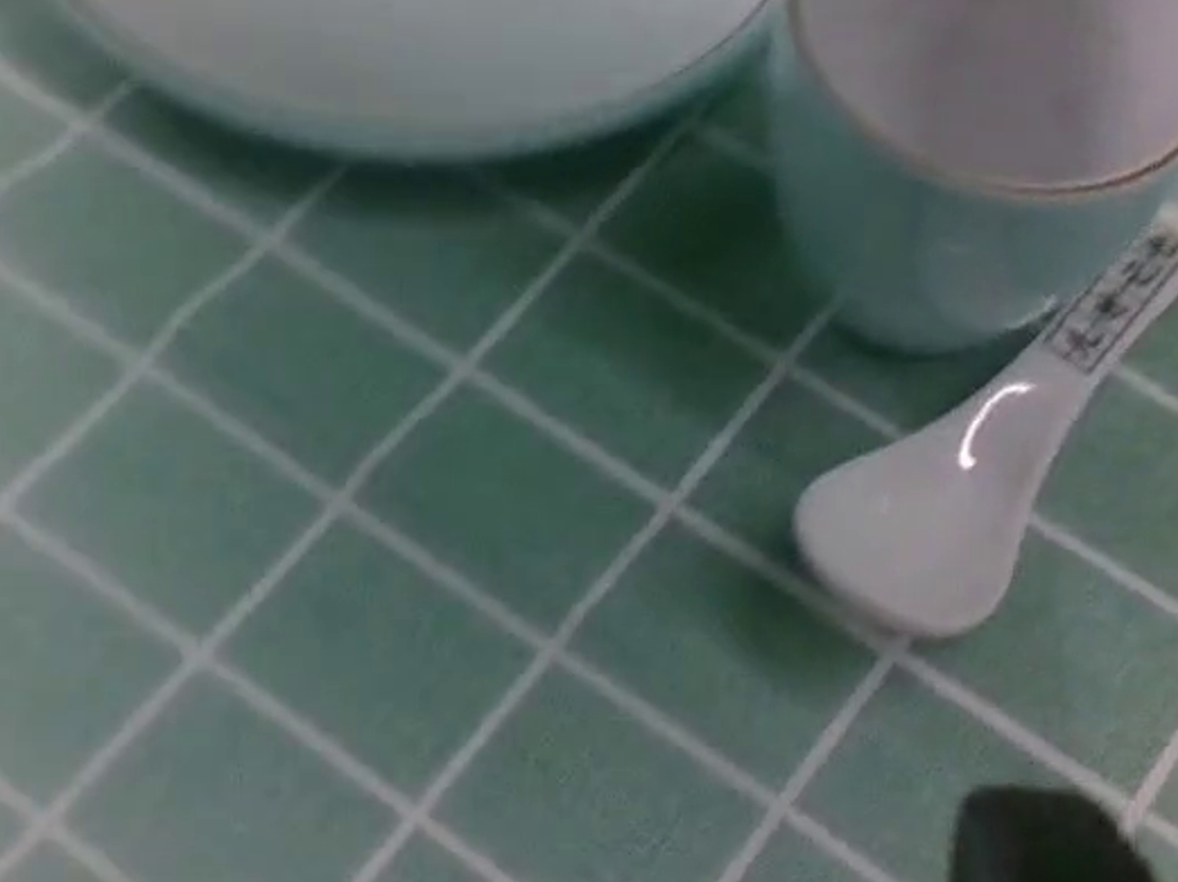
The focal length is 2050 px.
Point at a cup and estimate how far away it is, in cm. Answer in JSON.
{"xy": [993, 53], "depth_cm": 38.4}
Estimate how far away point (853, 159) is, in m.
0.342
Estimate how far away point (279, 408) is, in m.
0.389
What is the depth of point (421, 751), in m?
0.356
